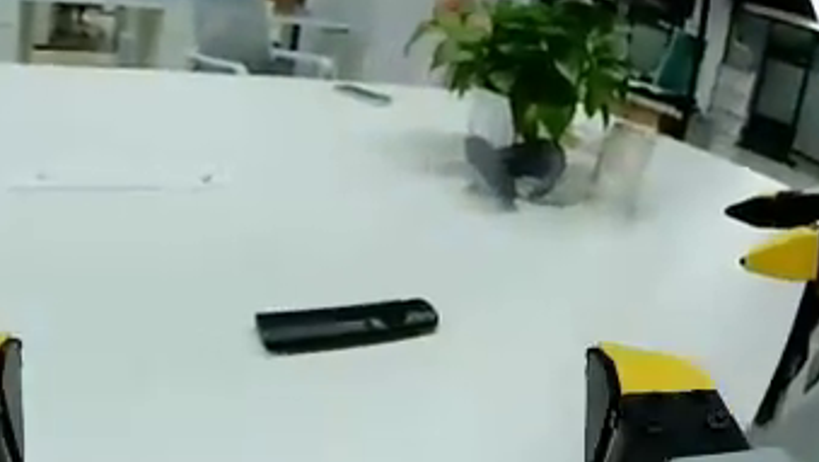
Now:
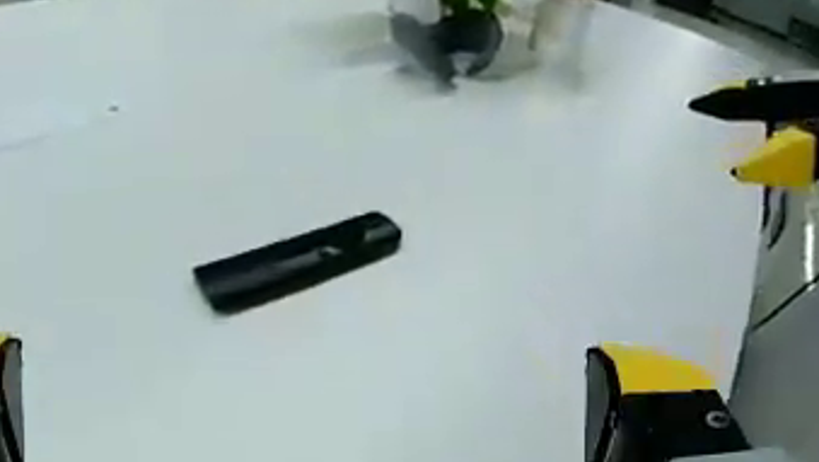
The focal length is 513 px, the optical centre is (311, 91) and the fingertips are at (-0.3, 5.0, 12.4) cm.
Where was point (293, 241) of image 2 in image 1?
[346, 309]
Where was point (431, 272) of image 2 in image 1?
[464, 352]
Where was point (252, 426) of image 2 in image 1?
[280, 447]
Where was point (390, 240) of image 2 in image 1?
[428, 324]
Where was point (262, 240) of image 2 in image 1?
[317, 304]
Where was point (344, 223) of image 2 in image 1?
[391, 304]
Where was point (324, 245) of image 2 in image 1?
[372, 317]
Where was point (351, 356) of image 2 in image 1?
[378, 408]
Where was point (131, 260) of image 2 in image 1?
[200, 302]
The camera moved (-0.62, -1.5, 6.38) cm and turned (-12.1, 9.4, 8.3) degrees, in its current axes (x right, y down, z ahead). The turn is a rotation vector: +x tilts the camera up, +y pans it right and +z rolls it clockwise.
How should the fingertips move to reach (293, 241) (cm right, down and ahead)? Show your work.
Match in image 1: (346, 309)
Lens distortion: too large to triangulate
Depth by eye ≈ 34.6 cm
Right of the camera ≈ -1.2 cm
Down from the camera ≈ 10.4 cm
Offset = (right, down, depth) - fingertips = (-1.2, 10.4, 34.6) - (-0.3, 5.0, 12.4) = (-0.9, 5.4, 22.2) cm
If I closed now, would that point be between the fingertips? no
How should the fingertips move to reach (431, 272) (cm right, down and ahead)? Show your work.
Match in image 1: (464, 352)
Lens distortion: too large to triangulate
Depth by eye ≈ 34.1 cm
Right of the camera ≈ 8.5 cm
Down from the camera ≈ 12.8 cm
Offset = (right, down, depth) - fingertips = (8.5, 12.8, 34.1) - (-0.3, 5.0, 12.4) = (8.8, 7.8, 21.7) cm
If I closed now, would that point be between the fingertips? no
